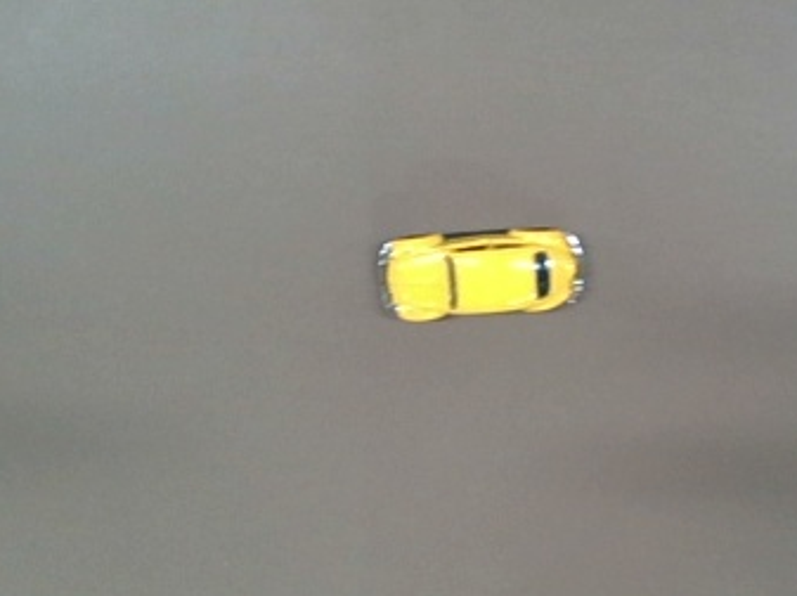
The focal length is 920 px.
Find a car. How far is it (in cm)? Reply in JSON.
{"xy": [481, 277], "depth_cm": 49.7}
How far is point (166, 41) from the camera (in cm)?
48.7
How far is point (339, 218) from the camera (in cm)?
51.5
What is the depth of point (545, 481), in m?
0.557
